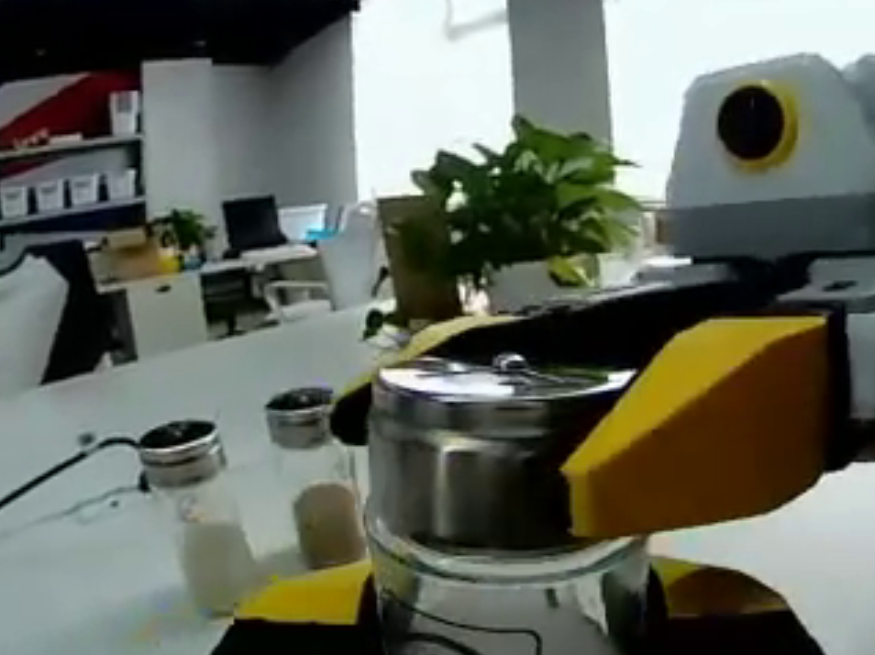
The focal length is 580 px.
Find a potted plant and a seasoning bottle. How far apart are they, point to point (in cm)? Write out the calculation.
Potted plant: pixel (532, 207), depth ≈ 87.8 cm
Seasoning bottle: pixel (317, 480), depth ≈ 35.2 cm
Difference in the image plane ≈ 31.0 cm
Depth difference = 87.8 − 35.2 = 52.6 cm
Distance = √(difference in the image plane² + depth difference²) = √(31.0² + 52.6²) = 61.1 cm
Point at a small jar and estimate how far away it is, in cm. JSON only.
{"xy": [182, 455], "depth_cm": 28.8}
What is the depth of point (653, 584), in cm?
9.4
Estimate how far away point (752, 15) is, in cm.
206.9
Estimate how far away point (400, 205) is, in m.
1.115
